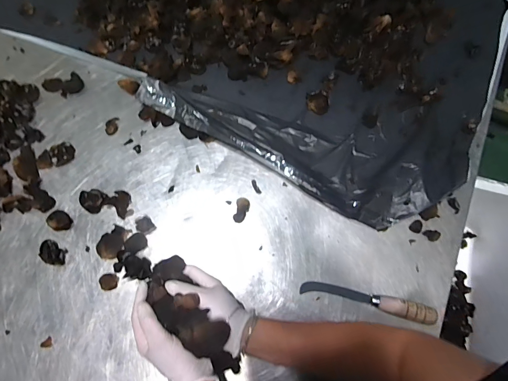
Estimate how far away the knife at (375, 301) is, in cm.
52.3
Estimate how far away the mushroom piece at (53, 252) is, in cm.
54.7
